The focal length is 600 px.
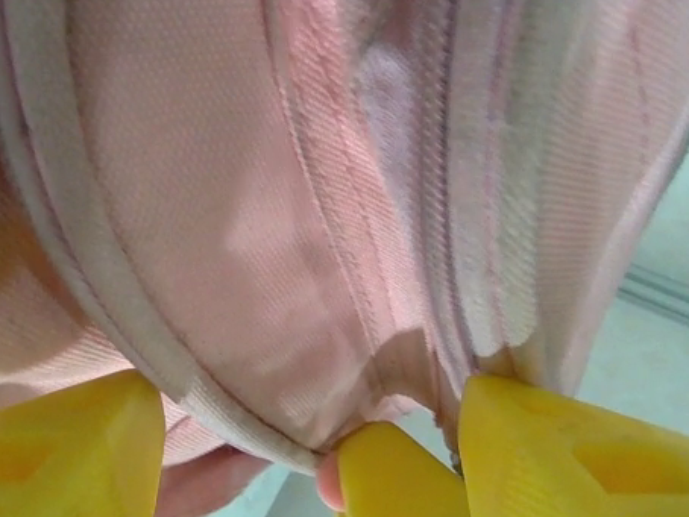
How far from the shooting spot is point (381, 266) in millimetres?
97

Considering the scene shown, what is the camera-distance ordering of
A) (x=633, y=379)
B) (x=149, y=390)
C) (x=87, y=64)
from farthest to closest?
(x=633, y=379), (x=149, y=390), (x=87, y=64)

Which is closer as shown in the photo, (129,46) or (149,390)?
(129,46)

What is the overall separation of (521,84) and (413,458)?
0.305ft

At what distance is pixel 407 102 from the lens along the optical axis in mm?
73

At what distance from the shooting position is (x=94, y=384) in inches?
3.27

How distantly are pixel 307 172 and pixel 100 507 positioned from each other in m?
0.051

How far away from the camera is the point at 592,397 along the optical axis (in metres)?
0.708

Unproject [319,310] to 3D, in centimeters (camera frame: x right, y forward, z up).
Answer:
(-0.4, 10.2, -0.9)

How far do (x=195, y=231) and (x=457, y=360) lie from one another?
0.044 metres

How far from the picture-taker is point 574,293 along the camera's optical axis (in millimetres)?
90

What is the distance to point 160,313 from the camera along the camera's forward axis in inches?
3.23

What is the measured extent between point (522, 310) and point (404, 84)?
0.118 ft

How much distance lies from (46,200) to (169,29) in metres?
0.024

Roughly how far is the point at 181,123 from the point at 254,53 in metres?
0.013

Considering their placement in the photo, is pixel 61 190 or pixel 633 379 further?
pixel 633 379

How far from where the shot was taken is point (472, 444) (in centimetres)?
9.2

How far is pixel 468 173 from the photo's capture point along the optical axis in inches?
2.94

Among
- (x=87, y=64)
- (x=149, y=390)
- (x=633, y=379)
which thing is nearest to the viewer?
(x=87, y=64)

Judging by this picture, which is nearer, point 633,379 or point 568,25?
point 568,25

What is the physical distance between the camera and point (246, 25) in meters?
0.072

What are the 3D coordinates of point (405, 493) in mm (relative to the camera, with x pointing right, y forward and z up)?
(13, 130, -50)

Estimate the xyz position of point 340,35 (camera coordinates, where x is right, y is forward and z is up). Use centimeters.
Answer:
(0.0, 7.3, 2.8)
